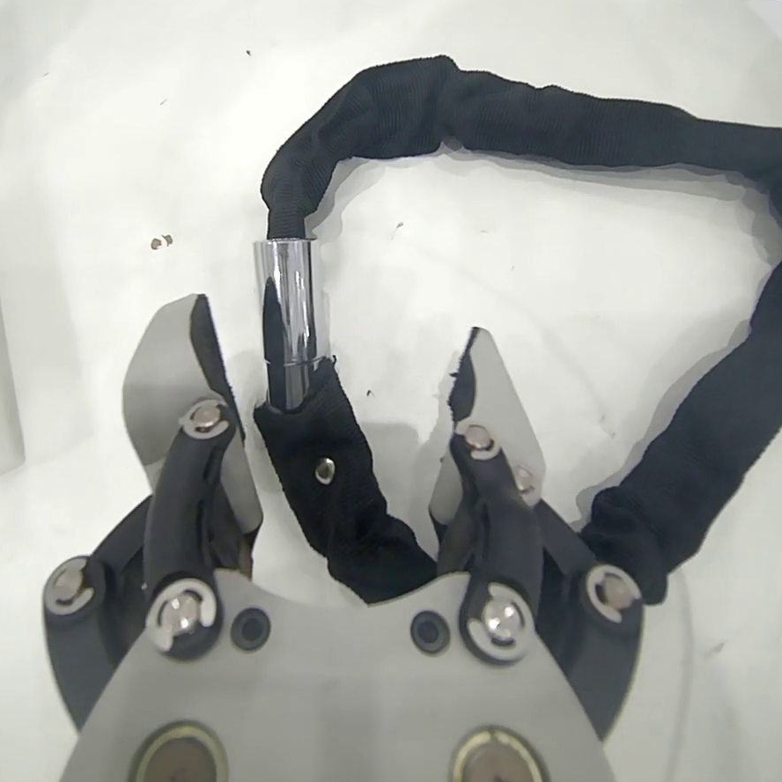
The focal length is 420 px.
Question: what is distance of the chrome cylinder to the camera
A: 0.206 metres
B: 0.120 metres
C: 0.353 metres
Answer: B

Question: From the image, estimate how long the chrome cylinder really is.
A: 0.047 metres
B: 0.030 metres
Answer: A

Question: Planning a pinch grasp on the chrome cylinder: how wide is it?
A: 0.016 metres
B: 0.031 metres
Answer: A

